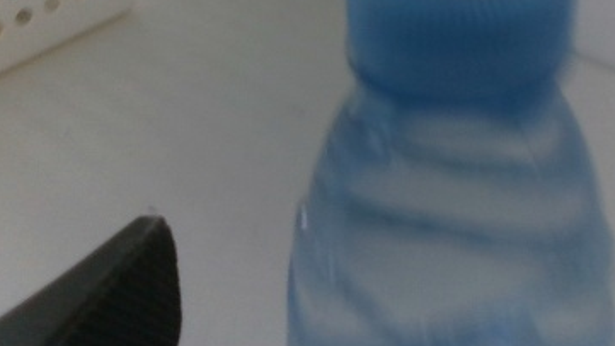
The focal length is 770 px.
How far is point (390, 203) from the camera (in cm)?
29.5
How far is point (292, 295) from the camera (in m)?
0.26
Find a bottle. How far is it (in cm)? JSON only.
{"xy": [448, 275], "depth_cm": 26.6}
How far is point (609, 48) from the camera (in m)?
0.36
